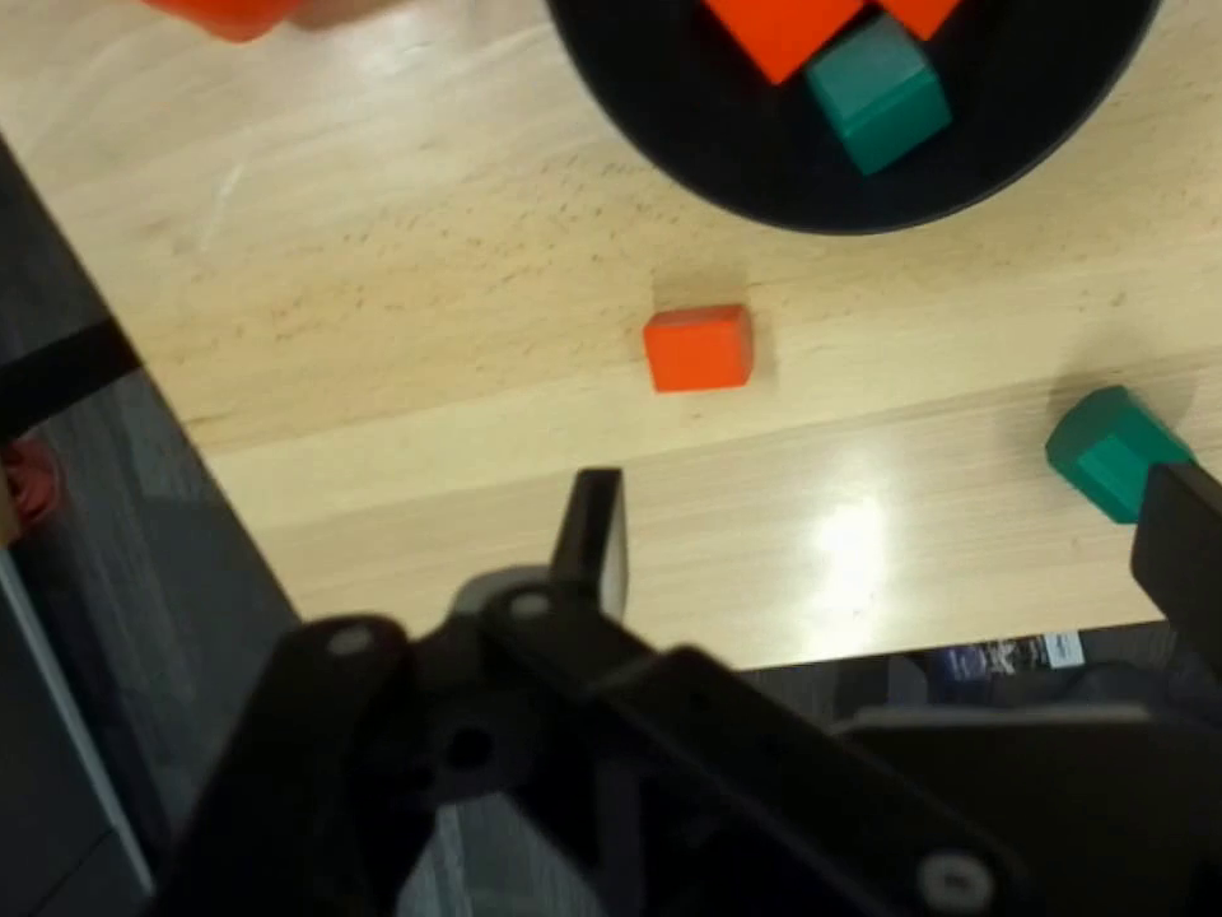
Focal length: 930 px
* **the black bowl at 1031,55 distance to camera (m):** 0.287
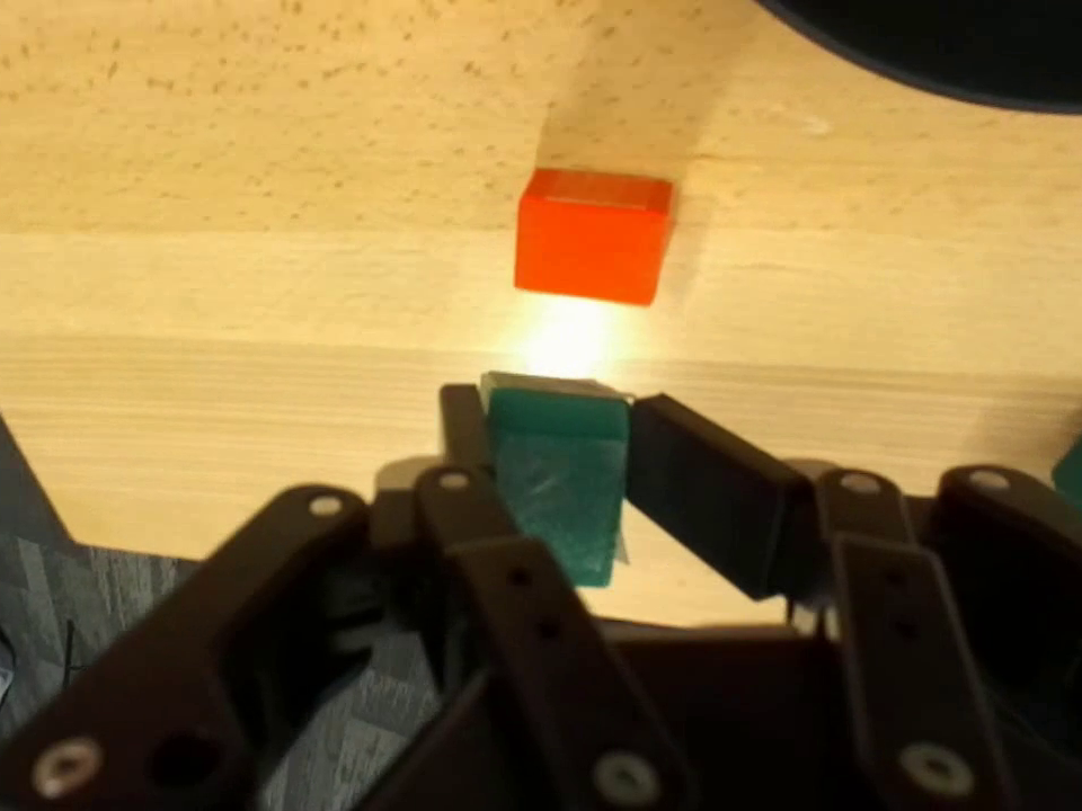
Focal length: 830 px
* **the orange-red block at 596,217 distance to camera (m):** 0.206
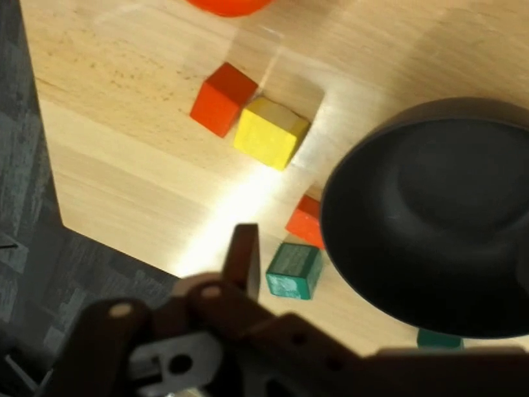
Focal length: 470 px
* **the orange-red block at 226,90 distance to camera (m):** 0.309
